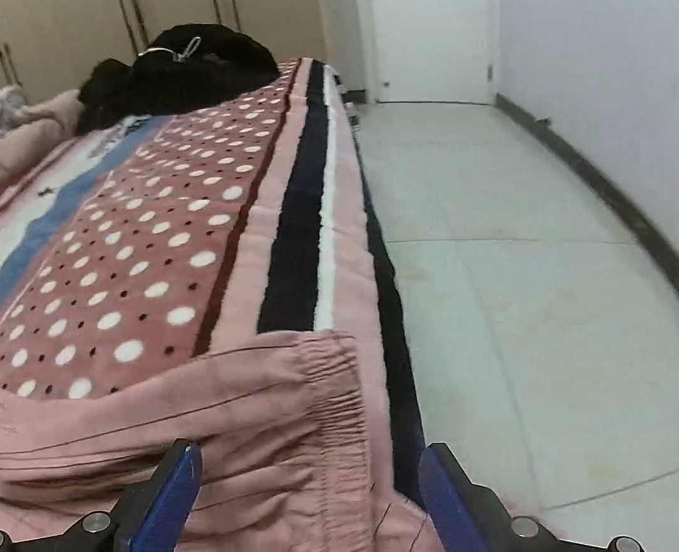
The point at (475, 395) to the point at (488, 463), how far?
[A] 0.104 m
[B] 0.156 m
B
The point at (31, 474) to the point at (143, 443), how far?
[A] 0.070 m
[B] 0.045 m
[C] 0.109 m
A
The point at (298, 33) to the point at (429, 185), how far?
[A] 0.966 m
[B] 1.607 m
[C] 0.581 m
A
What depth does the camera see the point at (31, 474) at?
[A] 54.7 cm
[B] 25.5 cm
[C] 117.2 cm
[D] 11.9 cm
D
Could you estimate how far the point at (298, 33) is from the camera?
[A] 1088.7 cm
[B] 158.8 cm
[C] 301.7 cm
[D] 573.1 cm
B
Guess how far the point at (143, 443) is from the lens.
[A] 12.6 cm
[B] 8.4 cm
A
